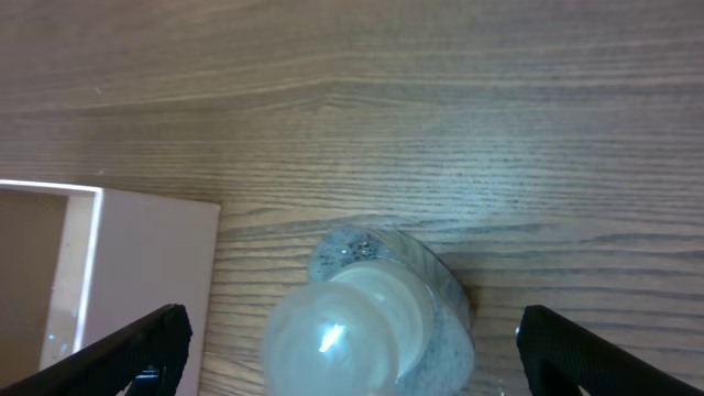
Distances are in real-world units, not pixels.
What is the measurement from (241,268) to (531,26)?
274 millimetres

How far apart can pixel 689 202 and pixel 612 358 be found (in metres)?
0.199

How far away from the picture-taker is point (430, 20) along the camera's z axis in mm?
260

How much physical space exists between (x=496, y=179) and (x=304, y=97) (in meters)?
0.158

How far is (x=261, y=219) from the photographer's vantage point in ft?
0.931

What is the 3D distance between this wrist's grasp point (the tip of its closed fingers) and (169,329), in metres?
0.045

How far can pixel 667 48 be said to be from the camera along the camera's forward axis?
21.2 centimetres

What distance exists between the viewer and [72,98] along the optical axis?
375 millimetres

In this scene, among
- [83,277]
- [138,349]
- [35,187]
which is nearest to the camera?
[138,349]

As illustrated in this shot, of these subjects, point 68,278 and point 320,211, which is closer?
point 320,211

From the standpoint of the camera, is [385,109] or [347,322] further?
[385,109]

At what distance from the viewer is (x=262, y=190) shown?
11.28 inches

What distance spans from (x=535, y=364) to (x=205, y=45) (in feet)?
1.137

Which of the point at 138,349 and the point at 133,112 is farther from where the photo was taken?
the point at 133,112

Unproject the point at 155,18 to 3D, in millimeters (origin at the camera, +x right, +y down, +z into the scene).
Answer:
(-191, -176, 349)

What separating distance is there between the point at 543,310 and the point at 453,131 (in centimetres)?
17.7

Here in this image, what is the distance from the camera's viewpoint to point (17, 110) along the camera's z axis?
401mm

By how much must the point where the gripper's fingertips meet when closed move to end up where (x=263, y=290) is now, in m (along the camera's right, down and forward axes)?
(-0.066, 0.038, 0.181)

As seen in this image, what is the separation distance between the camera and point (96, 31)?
1.231ft

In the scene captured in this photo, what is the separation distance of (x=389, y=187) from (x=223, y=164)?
5.69 inches

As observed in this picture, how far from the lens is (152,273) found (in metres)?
0.234

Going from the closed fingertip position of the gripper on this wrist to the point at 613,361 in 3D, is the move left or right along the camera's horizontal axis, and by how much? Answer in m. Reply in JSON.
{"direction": "right", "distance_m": 0.048}

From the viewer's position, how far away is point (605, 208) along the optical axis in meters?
0.212

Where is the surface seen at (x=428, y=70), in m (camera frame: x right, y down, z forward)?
(0.057, -0.090, 0.256)

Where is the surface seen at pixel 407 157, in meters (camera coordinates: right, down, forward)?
(0.042, -0.027, 0.253)

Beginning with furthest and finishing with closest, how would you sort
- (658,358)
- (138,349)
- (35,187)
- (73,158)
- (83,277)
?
(73,158)
(83,277)
(35,187)
(658,358)
(138,349)

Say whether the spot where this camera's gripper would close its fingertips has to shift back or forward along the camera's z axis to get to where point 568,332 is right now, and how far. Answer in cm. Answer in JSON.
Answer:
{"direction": "back", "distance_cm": 2.0}
